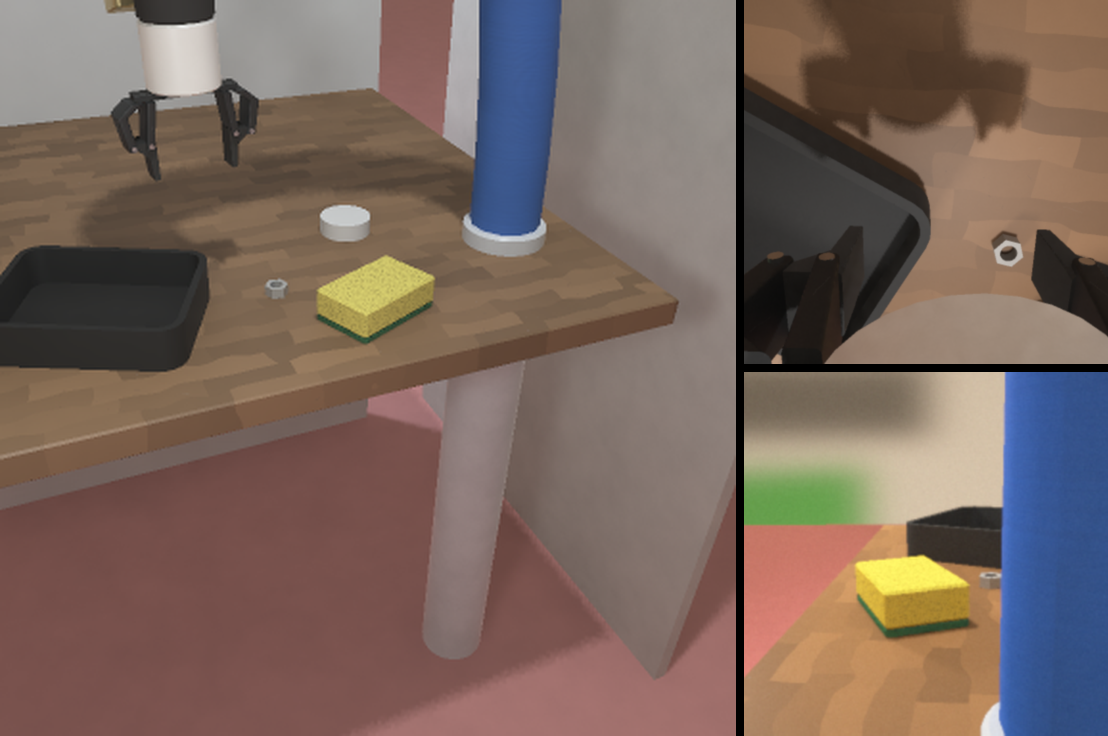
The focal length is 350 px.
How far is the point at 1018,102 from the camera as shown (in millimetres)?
230

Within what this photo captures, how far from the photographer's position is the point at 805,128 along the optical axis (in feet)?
0.728

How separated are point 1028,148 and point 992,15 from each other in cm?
8.8

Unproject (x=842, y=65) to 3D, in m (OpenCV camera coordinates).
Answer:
(-0.053, -0.074, 0.223)

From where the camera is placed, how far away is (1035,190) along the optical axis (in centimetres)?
24.9

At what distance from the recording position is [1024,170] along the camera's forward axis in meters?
0.244

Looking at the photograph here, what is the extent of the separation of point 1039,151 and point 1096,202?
0.193 ft

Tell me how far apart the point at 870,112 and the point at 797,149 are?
0.056m

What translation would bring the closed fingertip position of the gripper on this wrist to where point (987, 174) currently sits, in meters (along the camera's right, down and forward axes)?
(0.034, -0.034, 0.108)

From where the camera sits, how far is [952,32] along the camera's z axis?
0.217m

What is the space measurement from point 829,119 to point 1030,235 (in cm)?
16.6

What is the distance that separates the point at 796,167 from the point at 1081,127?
0.195 meters

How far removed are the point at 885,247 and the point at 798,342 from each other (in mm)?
190

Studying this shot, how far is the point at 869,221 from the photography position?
25.2 cm

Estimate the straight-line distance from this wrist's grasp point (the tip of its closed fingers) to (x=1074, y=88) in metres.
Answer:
0.155

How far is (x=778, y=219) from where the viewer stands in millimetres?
251

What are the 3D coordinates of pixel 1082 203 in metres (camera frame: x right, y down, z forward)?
(0.113, 0.015, 0.252)

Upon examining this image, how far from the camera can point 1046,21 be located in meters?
0.216

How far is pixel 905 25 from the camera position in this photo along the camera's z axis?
0.708 feet

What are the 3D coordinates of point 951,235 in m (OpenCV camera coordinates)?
(0.019, 0.040, 0.259)
